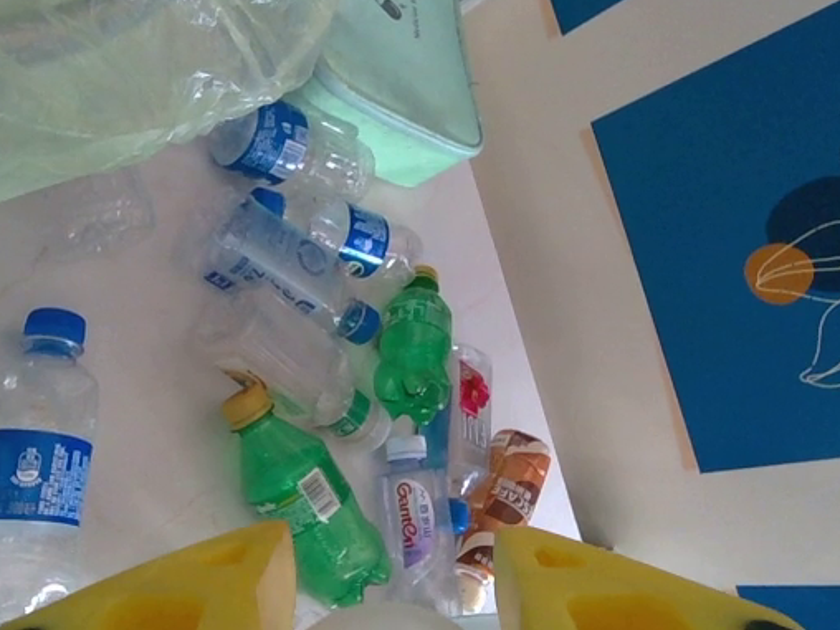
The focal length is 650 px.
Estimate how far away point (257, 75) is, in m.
0.158
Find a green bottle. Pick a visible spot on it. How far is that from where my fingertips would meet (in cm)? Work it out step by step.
Where the fingertips would meet: at (393, 557), depth ≈ 9.4 cm
Green bottle: at (295, 485), depth ≈ 40.2 cm
Ahead = object depth − fingertip depth = 40.2 − 9.4 = 30.8 cm
Right of the fingertips ≈ -5.6 cm
Down from the fingertips ≈ 7.1 cm
Distance = √(ahead² + right² + down²) = √(30.8² + (-5.6)² + 7.1²) = 32.1 cm
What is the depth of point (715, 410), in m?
0.697
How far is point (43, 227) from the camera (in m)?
0.390
